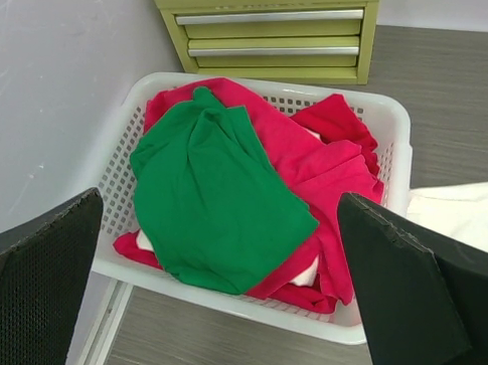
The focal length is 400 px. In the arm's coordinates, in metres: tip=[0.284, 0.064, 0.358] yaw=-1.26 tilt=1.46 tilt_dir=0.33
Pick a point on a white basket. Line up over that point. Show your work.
White basket: at (109, 173)
Spot straight below the gripper: (277, 318)
Offset right in the picture ≈ -0.193 m
Offset up in the picture ≈ 0.175 m
Picture right, in the arm's axes = (cos(yaw), sin(yaw)) = (cos(-1.26), sin(-1.26)) = (0.306, -0.952)
Picture up, in the arm's axes = (-sin(yaw), cos(yaw)) = (0.952, 0.306)
Move = offset right × picture right + offset up × picture up = -0.193 × (0.306, -0.952) + 0.175 × (0.952, 0.306) = (0.108, 0.237) m
New position = tip + move = (0.284, 0.064) + (0.108, 0.237) = (0.392, 0.301) m
Length of the move = √(0.108² + 0.237²) = 0.260 m
Already lined up (within 0.02 m)? 0.260 ≥ 0.02, so no
